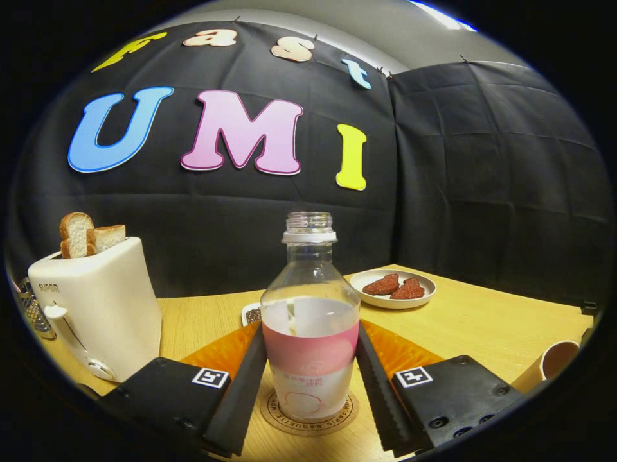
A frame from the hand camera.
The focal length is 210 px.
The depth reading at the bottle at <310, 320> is 10.0 centimetres.
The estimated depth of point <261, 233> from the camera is 57.5 centimetres.
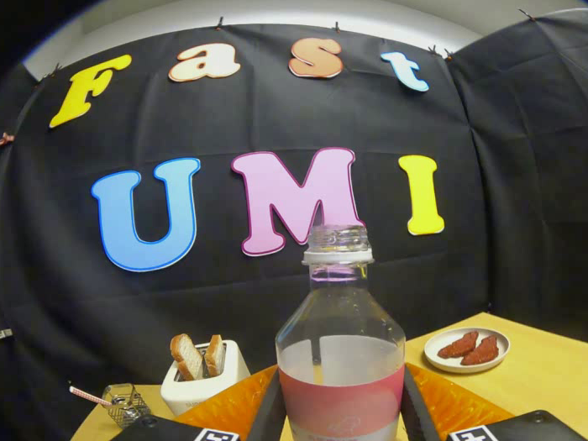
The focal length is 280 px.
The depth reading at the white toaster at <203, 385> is 28.8 centimetres.
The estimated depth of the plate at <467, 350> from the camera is 46.9 centimetres.
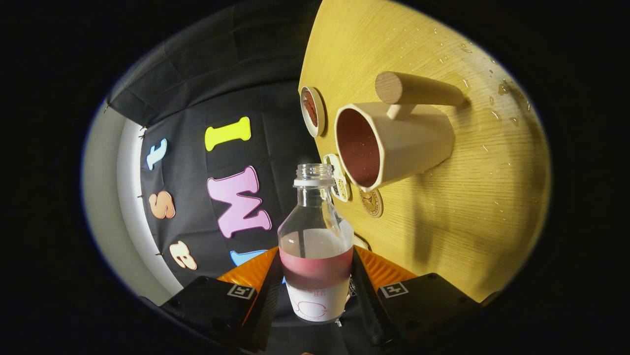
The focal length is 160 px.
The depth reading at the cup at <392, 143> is 9.5 centimetres.
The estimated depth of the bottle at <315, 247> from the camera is 10.4 centimetres.
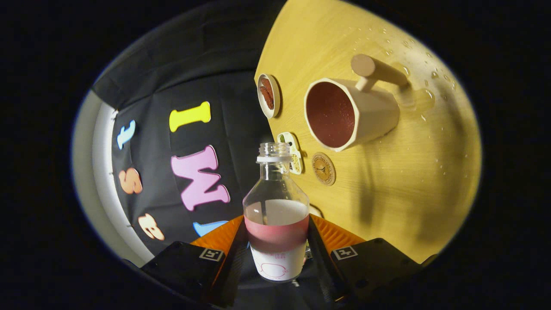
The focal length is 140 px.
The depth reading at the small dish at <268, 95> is 54.2 centimetres.
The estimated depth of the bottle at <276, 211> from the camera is 10.5 centimetres.
